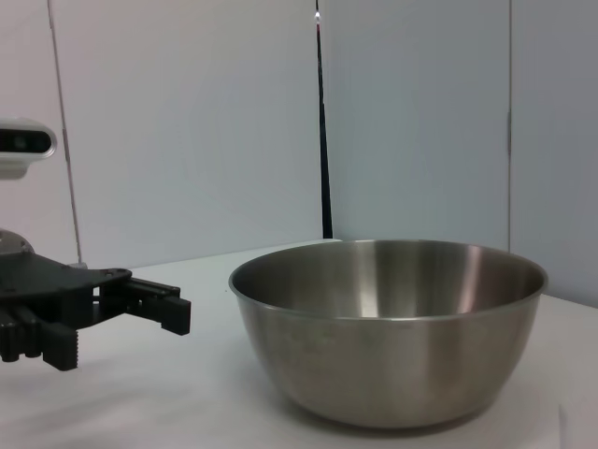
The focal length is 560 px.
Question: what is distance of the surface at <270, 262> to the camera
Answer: about 47.6 cm

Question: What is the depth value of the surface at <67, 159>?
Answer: about 80.0 cm

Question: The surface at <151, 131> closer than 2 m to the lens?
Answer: yes

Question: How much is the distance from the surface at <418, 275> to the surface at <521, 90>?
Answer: about 28.0 cm

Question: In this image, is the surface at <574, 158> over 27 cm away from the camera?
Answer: yes

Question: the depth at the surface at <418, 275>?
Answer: about 48.7 cm

